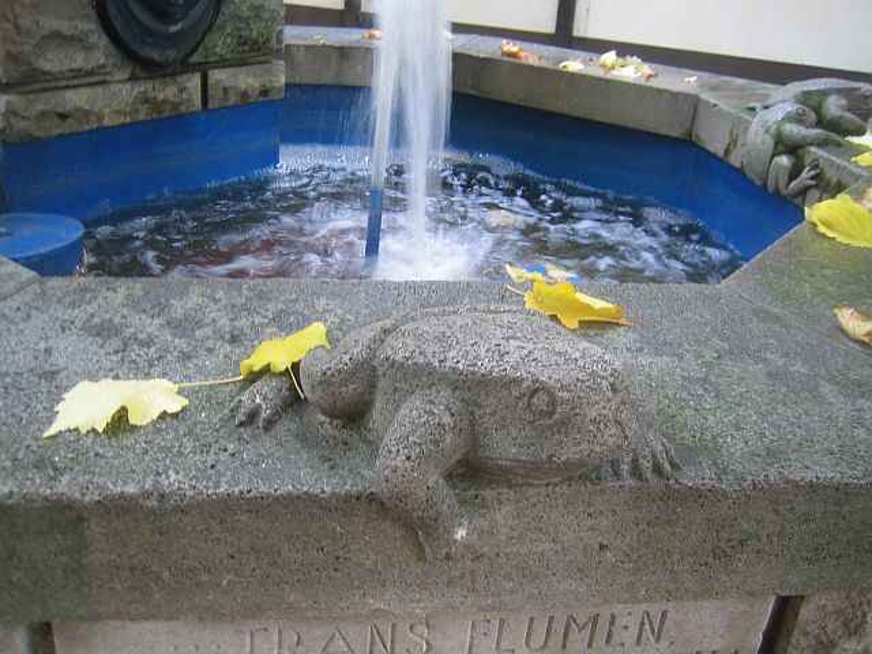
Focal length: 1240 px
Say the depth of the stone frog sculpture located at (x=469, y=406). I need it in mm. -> The depth is 920 millimetres.
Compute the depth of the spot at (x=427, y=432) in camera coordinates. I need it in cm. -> Roughly 91.1 centimetres from the viewpoint.
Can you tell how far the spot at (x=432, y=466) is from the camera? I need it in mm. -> Depth: 917 millimetres.
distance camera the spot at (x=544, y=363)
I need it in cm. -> 91.3 centimetres or so.
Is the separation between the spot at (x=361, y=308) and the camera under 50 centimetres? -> No
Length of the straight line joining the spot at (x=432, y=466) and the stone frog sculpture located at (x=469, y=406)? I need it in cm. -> Somewhere around 5.2 centimetres.
